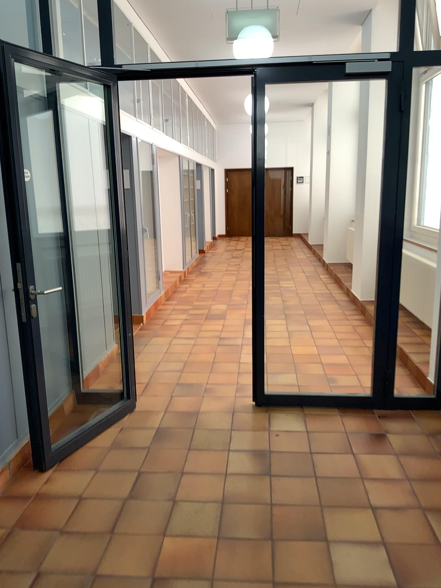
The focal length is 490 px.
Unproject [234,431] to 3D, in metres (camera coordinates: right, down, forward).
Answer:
(0.10, 0.95, 3.24)

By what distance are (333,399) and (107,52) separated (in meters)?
2.80

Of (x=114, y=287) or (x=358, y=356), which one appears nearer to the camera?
(x=114, y=287)

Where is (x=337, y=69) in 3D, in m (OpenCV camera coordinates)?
(0.72, -1.34, 3.01)

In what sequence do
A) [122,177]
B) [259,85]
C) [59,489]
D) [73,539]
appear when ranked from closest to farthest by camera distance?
[73,539] < [59,489] < [259,85] < [122,177]

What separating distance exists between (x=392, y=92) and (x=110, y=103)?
71.3 inches

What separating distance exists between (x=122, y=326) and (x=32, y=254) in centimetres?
76

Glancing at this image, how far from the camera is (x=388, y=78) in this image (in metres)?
3.08

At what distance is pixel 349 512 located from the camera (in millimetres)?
2428

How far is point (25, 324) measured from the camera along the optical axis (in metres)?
2.62

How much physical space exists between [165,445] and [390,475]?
1.34 meters

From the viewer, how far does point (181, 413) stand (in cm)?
352

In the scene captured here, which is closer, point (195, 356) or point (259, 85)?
point (259, 85)

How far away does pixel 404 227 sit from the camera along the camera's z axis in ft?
10.6

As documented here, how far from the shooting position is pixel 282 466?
112 inches

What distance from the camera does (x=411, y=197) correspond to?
126 inches

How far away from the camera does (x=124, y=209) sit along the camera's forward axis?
3355mm

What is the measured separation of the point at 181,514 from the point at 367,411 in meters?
1.61

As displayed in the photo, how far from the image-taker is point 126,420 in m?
3.41

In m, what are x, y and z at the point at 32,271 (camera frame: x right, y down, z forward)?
(-1.01, -0.09, 2.65)

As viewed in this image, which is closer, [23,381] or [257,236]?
[23,381]

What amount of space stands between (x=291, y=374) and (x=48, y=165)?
2531mm

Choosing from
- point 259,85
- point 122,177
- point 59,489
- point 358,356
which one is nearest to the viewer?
point 59,489
